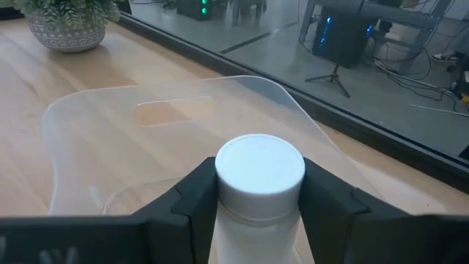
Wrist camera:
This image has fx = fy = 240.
Operator: in this photo, which way does the bushy green potted plant have to slide to end up at the white bottle cap near (259, 162): right or left?
Robot: right
Operator: Camera-relative depth: does the bushy green potted plant move closer or farther to get to the white bottle cap near (259, 162)?
Robot: closer
Operator: For moving the white bottle cap near (259, 162) to the bushy green potted plant, state the direction in the image: up or down.
Robot: up
Operator: For grasp planning: is the width of the white bottle cap near (259, 162) less than 0.6 inches?
Robot: no
